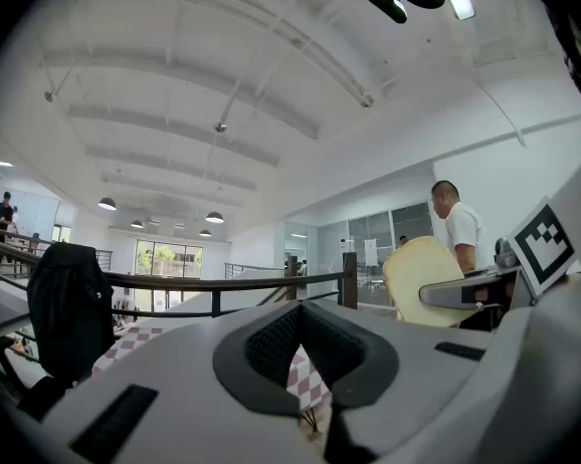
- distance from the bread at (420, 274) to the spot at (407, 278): 1.9cm
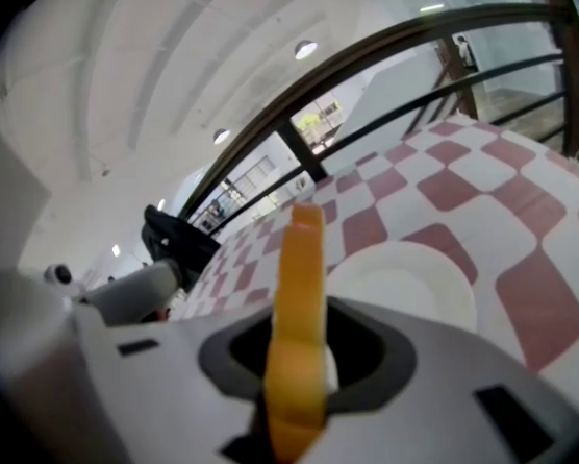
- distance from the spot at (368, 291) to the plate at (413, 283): 4.6cm
